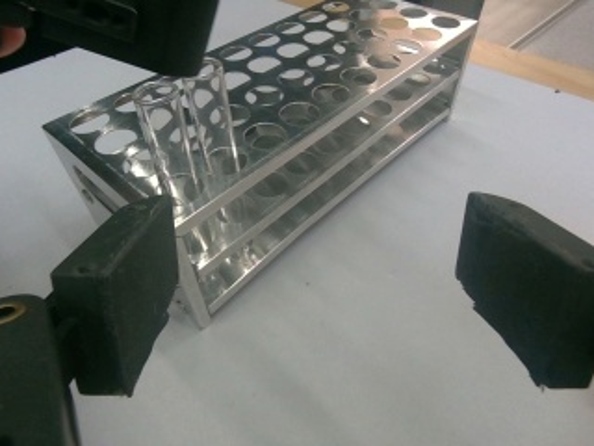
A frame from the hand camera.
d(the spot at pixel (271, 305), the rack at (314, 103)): 103 mm
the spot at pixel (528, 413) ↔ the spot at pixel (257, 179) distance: 150 mm
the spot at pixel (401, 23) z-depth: 259 mm
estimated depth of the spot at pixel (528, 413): 169 mm
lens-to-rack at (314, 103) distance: 197 mm
